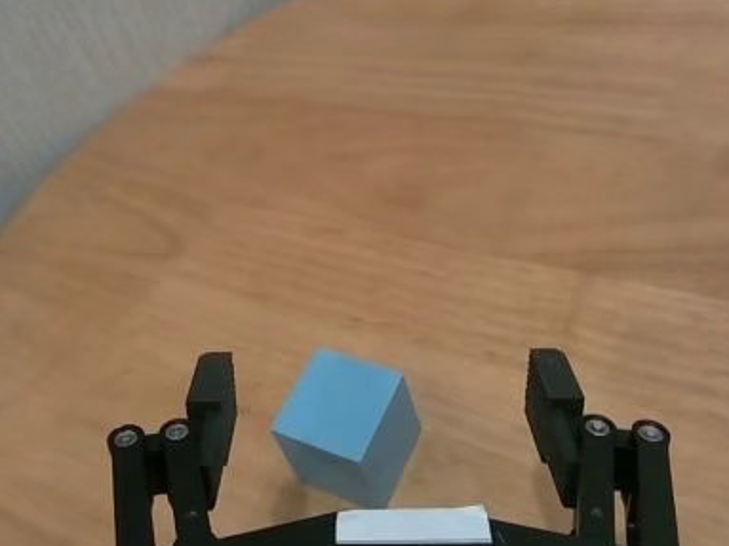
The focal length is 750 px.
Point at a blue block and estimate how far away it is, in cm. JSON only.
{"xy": [349, 423], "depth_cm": 20.7}
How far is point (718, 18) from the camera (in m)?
0.355
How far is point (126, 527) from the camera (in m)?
0.122
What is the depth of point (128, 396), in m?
0.272
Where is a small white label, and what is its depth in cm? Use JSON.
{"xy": [412, 524], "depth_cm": 11.4}
